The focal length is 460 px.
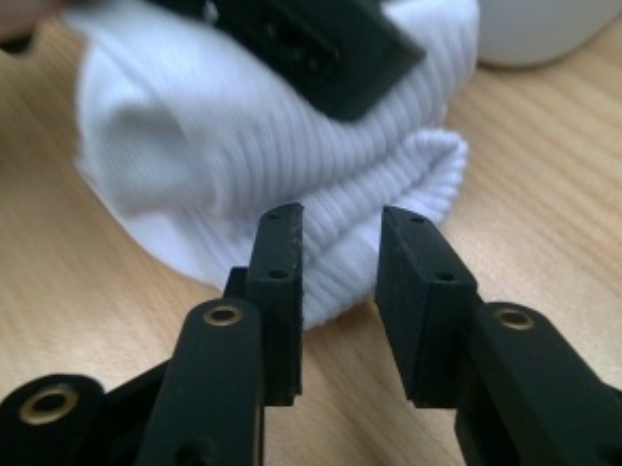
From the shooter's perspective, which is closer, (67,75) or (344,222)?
(344,222)

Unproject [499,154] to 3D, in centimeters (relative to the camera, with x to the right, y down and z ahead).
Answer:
(5.5, -2.3, 13.6)

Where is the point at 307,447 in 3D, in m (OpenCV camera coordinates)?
(-0.001, 0.049, 0.105)

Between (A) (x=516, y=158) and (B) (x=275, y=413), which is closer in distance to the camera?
(B) (x=275, y=413)

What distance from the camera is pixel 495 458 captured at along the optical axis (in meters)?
0.064

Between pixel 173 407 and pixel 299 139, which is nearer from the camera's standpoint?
pixel 173 407

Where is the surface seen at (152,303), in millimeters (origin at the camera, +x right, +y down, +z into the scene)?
(-43, 19, 123)

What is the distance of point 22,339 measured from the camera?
0.398 feet

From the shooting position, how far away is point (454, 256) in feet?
0.258

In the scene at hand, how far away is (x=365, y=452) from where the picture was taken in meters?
0.104

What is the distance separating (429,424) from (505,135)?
86 millimetres

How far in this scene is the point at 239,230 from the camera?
10.0 centimetres

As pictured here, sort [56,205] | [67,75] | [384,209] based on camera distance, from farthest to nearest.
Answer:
[67,75], [56,205], [384,209]

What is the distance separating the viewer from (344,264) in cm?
10.0

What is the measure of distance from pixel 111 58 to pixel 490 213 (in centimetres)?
10.1

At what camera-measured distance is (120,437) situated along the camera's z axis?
61 mm

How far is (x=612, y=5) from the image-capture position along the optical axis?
139mm

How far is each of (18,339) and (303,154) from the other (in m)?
0.091

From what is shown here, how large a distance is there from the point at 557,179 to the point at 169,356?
116 millimetres

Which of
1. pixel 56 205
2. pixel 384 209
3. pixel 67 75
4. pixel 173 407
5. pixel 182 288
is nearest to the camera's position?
pixel 173 407

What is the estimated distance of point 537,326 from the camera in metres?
0.069

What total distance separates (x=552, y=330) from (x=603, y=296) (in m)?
0.060

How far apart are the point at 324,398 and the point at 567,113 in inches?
4.33
